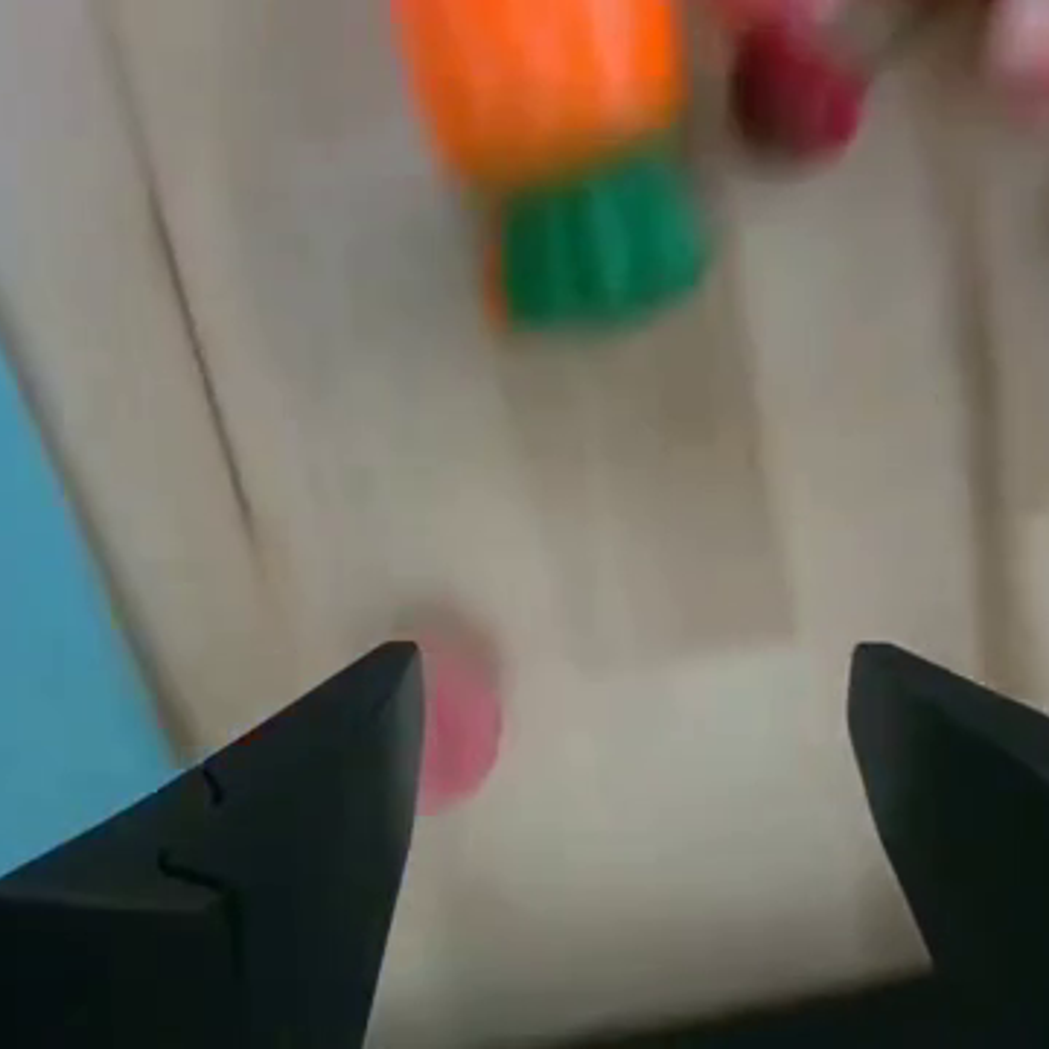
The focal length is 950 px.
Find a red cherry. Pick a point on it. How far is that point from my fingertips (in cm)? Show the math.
Where the fingertips would meet: pixel (664, 686), depth ≈ 10.9 cm
Red cherry: pixel (799, 91), depth ≈ 13.6 cm
Forward = object depth - fingertip depth = 13.6 - 10.9 = 2.7 cm
Right of the fingertips ≈ 2.2 cm
Down from the fingertips ≈ -8.1 cm
Total distance = √(forward² + right² + down²) = √(2.7² + 2.2² + (-8.1)²) = 8.8 cm
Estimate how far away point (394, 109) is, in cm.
15.0
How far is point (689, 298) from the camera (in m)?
0.159
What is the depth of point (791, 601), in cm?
17.5
